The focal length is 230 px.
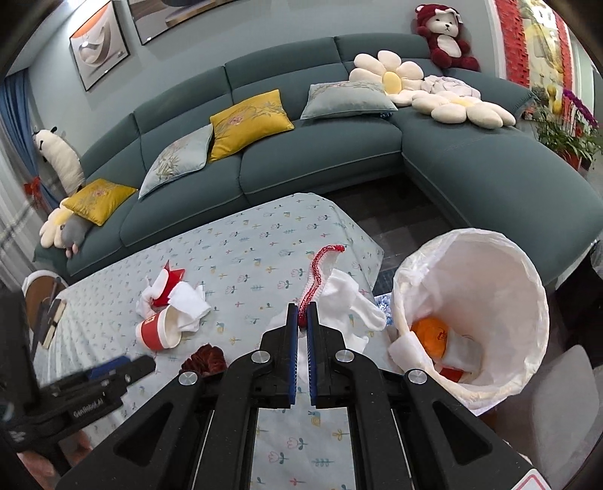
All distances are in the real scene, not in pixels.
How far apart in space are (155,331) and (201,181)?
2.478ft

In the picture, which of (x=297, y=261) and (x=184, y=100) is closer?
(x=297, y=261)

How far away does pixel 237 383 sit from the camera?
0.213ft

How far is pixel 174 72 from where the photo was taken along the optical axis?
3.375ft

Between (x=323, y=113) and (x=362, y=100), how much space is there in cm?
18.4

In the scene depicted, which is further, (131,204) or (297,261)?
(131,204)

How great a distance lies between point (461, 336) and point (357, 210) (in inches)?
33.31

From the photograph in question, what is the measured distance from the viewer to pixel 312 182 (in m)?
0.900

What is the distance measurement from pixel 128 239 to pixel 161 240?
0.206 meters

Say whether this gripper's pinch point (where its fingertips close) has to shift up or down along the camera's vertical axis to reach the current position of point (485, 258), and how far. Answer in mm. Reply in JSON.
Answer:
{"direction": "up", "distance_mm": 30}

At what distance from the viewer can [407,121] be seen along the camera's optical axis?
2.708 ft

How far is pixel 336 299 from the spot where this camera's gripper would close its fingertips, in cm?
3.6

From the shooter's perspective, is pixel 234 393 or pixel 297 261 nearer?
pixel 234 393

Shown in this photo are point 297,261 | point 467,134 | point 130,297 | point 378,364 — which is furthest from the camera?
point 467,134

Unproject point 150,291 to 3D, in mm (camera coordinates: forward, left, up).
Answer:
(362, 282, -70)

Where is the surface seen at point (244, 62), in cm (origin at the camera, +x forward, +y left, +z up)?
(103.6, 35.5, 116.4)

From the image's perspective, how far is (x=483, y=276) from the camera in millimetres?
320

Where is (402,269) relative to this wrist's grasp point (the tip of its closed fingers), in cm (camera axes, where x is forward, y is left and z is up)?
(15.6, -12.8, 1.6)

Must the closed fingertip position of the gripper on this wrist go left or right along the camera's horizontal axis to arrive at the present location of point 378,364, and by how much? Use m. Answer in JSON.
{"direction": "right", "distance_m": 0.088}

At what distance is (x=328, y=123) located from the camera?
3.000ft

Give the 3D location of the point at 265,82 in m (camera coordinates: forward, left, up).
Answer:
(1.106, 0.221, 1.018)

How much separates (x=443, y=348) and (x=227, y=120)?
126.9cm

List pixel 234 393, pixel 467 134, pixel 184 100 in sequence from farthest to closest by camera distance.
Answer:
pixel 184 100, pixel 467 134, pixel 234 393

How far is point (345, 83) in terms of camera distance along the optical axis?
35.86 inches

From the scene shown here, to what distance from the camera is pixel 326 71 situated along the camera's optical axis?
1.091 meters

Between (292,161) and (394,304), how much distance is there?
738mm

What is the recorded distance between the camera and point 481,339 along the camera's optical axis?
1.110 feet
